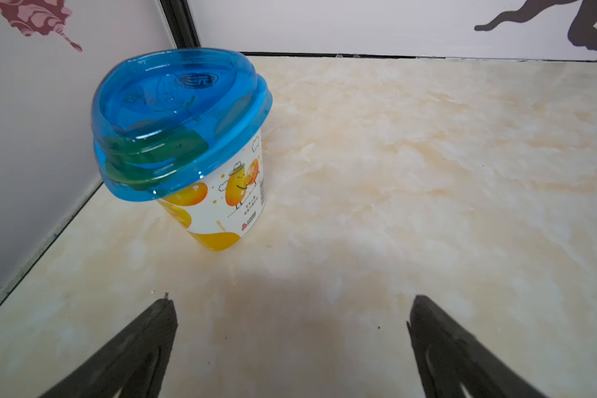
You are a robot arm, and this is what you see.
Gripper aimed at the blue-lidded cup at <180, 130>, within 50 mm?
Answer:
no
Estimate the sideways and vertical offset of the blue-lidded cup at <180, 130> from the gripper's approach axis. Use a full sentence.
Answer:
The in-plane displacement from the gripper axis to the blue-lidded cup at <180, 130> amounts to 49 mm to the left and 54 mm up.
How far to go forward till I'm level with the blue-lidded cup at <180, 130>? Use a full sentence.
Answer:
The approach-axis offset between the TCP and the blue-lidded cup at <180, 130> is 47 mm.
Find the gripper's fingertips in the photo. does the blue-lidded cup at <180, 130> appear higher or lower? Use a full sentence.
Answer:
In the photo, the blue-lidded cup at <180, 130> appears higher than the gripper's fingertips.
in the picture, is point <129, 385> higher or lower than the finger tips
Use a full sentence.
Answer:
In the picture, point <129, 385> appears lower than the finger tips.
